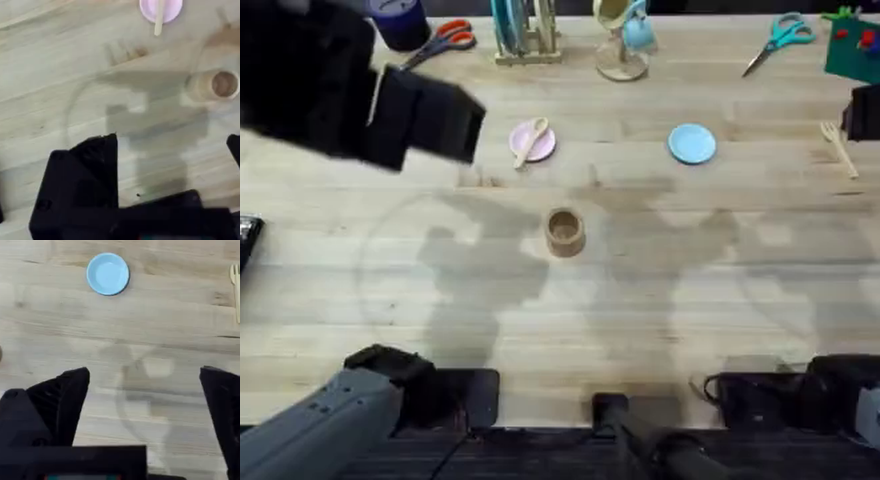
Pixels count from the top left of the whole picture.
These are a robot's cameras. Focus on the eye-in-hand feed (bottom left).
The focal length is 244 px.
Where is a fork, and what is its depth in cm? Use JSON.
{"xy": [238, 283], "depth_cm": 47.0}
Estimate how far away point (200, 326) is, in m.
0.472
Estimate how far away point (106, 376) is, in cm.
46.5
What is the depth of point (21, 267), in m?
0.462
